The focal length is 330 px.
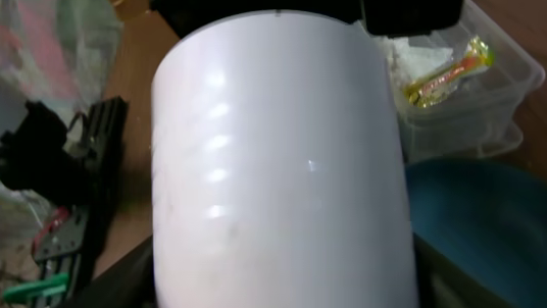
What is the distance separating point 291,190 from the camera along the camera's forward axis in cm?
7.0

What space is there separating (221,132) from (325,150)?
23 mm

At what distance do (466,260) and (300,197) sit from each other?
0.324 meters

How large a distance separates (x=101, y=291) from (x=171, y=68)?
0.054 m

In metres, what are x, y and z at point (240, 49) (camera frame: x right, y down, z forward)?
(-0.008, -0.025, 0.078)

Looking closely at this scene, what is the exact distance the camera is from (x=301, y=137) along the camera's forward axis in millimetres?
73

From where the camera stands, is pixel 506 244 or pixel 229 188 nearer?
pixel 229 188

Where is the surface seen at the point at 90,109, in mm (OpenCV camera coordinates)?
(-337, -82, 607)

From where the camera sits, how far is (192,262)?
0.072 m

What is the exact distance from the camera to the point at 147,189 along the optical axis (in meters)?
0.495

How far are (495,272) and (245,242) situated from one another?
33.4 cm

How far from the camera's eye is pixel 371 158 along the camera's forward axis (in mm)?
79

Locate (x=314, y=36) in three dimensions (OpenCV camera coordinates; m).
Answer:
(0.010, -0.029, 0.080)

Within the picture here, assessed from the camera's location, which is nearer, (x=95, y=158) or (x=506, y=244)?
(x=506, y=244)

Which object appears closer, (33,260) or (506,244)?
(506,244)

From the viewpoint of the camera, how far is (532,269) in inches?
11.76

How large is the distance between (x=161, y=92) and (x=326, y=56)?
0.044 m

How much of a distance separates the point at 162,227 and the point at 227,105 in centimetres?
3.4

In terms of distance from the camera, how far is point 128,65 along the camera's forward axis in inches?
28.55

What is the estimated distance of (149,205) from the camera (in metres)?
0.476

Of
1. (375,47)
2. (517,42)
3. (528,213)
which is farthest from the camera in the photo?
(517,42)

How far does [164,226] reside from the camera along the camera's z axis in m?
0.080

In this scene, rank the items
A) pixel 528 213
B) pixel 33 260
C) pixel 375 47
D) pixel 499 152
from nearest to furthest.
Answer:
pixel 375 47
pixel 528 213
pixel 499 152
pixel 33 260
